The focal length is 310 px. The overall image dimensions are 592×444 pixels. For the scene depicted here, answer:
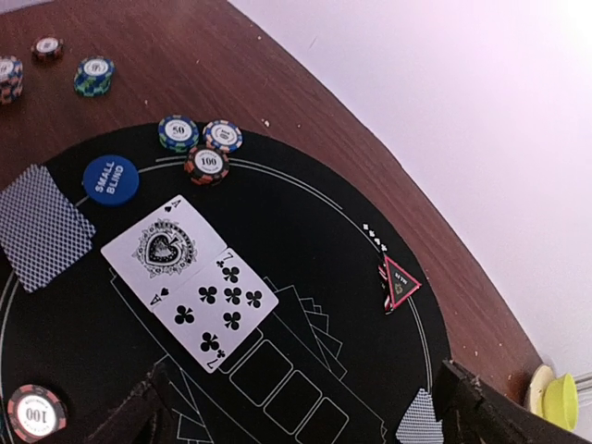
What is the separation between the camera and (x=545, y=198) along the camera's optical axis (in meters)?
0.37

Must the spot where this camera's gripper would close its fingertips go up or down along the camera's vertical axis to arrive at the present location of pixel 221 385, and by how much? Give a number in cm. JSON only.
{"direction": "down", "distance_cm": 6.3}

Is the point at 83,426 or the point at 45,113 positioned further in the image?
the point at 45,113

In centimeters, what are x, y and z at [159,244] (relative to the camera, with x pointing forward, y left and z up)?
(22.2, 10.7, -1.9)

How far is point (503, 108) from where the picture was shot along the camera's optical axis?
353 millimetres

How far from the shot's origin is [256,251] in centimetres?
26.8

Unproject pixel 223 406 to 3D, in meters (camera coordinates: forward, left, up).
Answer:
(0.189, 0.054, -0.131)

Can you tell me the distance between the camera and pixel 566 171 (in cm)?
33.2

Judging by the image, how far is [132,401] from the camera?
0.07 metres

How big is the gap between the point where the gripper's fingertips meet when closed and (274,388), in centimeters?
14.5

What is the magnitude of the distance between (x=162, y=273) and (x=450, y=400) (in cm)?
20.1

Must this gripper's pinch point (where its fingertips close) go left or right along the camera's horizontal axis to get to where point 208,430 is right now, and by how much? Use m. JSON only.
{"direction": "left", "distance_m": 0.065}

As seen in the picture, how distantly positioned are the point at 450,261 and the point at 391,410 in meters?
0.25

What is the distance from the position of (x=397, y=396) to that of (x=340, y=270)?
141 millimetres

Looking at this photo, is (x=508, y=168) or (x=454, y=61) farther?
(x=508, y=168)

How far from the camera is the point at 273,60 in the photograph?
44.2 cm

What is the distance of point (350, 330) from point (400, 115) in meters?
0.33

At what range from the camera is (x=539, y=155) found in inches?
13.75

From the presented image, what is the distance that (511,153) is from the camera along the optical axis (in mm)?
374

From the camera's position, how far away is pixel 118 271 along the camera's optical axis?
0.645 feet

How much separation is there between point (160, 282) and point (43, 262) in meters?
0.09

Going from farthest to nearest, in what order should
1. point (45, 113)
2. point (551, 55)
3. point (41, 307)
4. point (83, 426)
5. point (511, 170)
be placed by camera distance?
point (511, 170), point (551, 55), point (45, 113), point (41, 307), point (83, 426)

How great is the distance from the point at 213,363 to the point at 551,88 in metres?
0.49

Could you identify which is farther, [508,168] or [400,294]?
[508,168]

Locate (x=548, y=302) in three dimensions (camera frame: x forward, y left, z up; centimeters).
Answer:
(42.6, -44.5, -14.9)

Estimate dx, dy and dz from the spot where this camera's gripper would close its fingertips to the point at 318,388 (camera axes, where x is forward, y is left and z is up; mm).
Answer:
(140, -13, -85)

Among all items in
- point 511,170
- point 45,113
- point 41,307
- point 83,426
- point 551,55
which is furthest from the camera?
point 511,170
